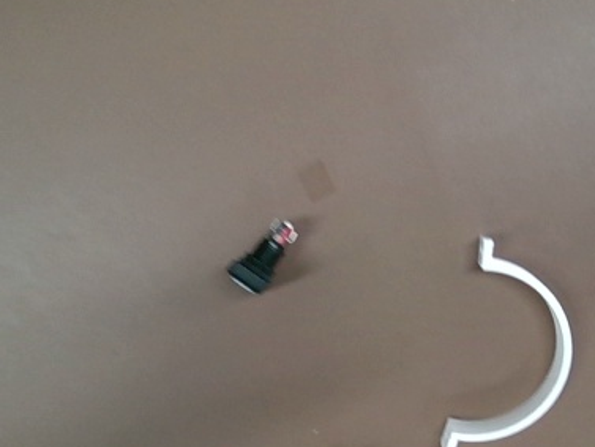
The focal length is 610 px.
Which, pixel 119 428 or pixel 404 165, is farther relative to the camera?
pixel 119 428

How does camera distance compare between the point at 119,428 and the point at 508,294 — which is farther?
the point at 119,428

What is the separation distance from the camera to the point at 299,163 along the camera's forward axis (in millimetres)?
513

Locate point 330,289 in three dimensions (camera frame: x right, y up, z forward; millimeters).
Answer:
(29, -57, 519)

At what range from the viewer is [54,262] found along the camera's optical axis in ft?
1.805

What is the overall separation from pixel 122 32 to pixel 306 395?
13.18 inches

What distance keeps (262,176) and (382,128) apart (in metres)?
0.106

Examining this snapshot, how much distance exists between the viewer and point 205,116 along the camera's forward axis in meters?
0.519

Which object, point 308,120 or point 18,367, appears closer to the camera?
point 308,120

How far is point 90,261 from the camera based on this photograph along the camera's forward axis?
1.790 feet

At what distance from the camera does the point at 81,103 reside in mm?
532

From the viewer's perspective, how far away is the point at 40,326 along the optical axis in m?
0.558

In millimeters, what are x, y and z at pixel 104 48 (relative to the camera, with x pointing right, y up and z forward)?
(-151, 138, 525)

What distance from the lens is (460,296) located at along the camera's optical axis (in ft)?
1.655

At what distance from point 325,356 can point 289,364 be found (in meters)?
0.033

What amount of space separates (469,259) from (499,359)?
9.2 centimetres

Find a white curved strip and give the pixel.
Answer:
(564, 351)

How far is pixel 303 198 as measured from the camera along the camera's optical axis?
20.27 inches
